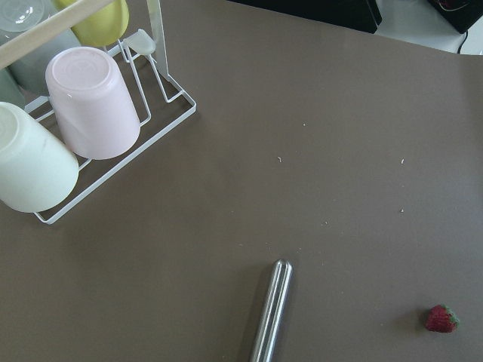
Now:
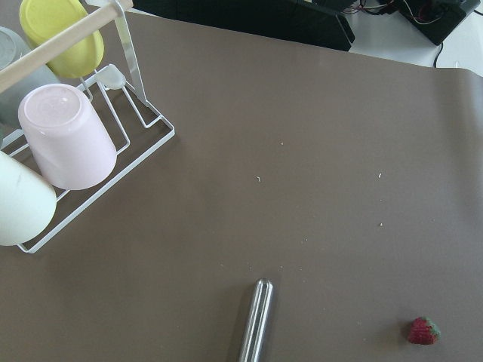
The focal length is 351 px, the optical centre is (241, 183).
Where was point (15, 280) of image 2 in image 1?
[32, 251]
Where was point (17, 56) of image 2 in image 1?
[45, 16]
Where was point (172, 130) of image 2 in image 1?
[193, 106]
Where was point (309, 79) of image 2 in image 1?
[333, 60]
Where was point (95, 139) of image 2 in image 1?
[122, 107]
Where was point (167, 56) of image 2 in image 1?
[190, 30]
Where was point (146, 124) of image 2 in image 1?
[168, 99]
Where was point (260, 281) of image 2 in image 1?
[279, 262]
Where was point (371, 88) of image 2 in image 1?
[396, 72]
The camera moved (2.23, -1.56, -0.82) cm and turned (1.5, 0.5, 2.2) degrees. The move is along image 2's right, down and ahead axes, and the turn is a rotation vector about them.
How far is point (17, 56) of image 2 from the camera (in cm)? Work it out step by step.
Match in image 1: (45, 16)
Lens distortion: small
Corrected for the turn = (45, 16) rotated by (-1.5, -0.5, -2.2) degrees = (37, 34)
Parallax in y = 34 - 56 = -22 px
Pixels from centre = 34 - 183 = -149 px
Depth = (focal length * move down - pixels from centre * move ahead) / parallax = (351 * (-1.56) - (-149) * (-0.82)) / (-22) = (-547.56 - 122.18) / (-22) = -669.74 / (-22) = 30.4 cm
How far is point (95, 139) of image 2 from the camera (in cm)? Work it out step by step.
Match in image 1: (122, 107)
Lens distortion: small
Corrected for the turn = (122, 107) rotated by (-1.5, -0.5, -2.2) degrees = (117, 121)
Parallax in x = 117 - 95 = 22 px
Pixels from centre = 117 - 241 = -124 px
Depth = (focal length * move right - pixels from centre * move ahead) / parallax = (351 * 2.23 - (-124) * (-0.82)) / 22 = (782.73 - 101.68) / 22 = 681.05 / 22 = 31.0 cm
